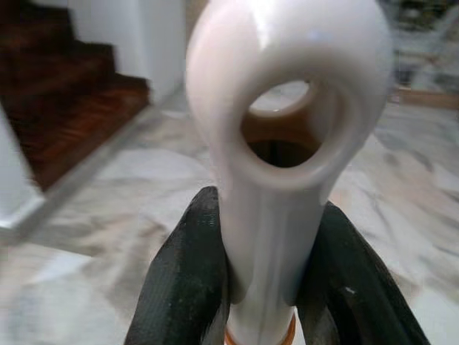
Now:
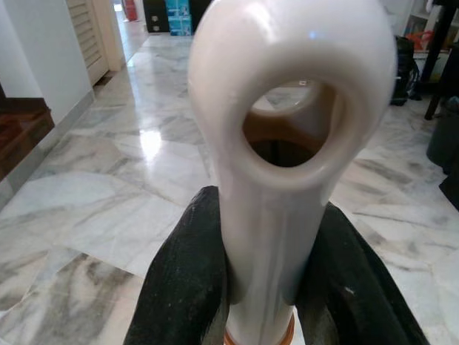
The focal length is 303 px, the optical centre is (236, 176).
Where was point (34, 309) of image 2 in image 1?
[115, 263]
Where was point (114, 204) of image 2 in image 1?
[192, 185]
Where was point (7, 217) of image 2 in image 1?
[103, 177]
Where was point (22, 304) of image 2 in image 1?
[106, 256]
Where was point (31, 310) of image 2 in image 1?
[113, 263]
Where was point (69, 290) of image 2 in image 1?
[144, 253]
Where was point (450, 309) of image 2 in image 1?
out of view
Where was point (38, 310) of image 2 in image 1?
[117, 264]
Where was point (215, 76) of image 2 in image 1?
moved
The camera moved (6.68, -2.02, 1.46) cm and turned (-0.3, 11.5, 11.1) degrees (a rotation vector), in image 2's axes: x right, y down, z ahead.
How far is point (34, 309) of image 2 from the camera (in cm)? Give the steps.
Match in image 1: (115, 263)
Lens distortion: small
Without the rotation = (115, 263) rotated by (0.3, -11.5, -11.1) degrees = (60, 300)
Shift in x = 60 - 34 = 26 px
Pixels from centre = 60 - 236 = -176 px
Depth = (focal length × move right - pixels from centre × move ahead) / shift = (303 × 6.68 - (-176) × 1.46) / 26 = (2024.04 - (-256.96)) / 26 = 2281 / 26 = 87.7 cm
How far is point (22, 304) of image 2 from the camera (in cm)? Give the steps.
Match in image 1: (106, 256)
Lens distortion: small
Without the rotation = (106, 256) rotated by (0.3, -11.5, -11.1) degrees = (48, 295)
Shift in x = 48 - 22 = 26 px
Pixels from centre = 48 - 236 = -188 px
Depth = (focal length × move right - pixels from centre × move ahead) / shift = (303 × 6.68 - (-188) × 1.46) / 26 = (2024.04 - (-274.48)) / 26 = 2298.52 / 26 = 88.4 cm
